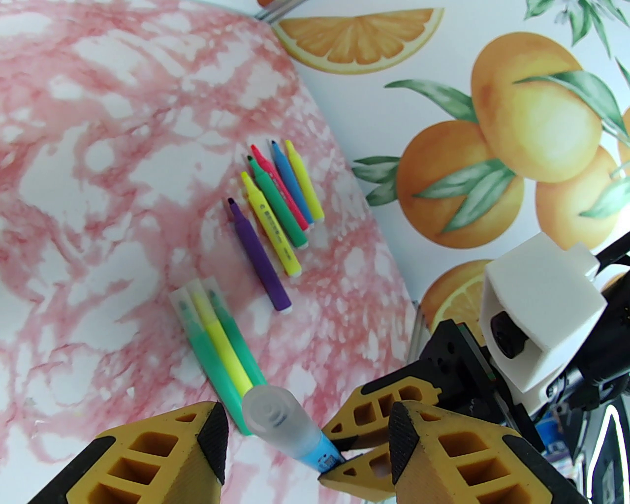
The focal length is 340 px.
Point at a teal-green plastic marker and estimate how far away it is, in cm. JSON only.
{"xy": [263, 181], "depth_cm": 35.5}
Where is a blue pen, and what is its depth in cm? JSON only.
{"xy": [283, 165], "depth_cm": 39.9}
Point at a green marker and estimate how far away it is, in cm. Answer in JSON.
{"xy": [235, 336], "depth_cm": 25.4}
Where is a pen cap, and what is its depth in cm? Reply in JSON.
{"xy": [274, 415], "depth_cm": 8.1}
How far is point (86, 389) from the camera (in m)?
0.152
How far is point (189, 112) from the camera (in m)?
0.300
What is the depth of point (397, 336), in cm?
57.5
